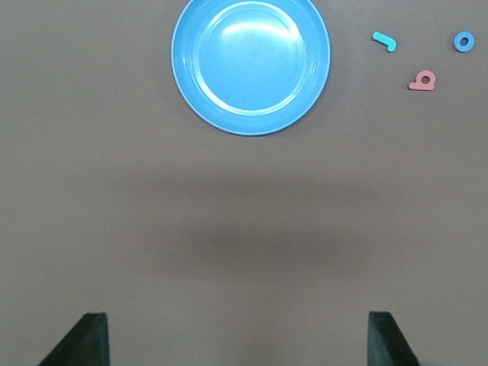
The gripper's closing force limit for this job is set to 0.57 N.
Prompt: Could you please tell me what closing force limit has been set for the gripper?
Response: 0.57 N

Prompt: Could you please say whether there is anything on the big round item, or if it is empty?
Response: It is empty.

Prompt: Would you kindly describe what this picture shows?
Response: A grey-brown surface is seen from above with a blue plate, three small coloured pieces shaped like letters or numbers near the top right, and two dark gripper fingers at the bottom edge.

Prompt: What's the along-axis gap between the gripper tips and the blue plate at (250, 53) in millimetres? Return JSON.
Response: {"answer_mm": 414}

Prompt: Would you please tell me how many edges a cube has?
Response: A cube has twelve edges.

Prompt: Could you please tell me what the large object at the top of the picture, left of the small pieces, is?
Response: It is a round blue plate.

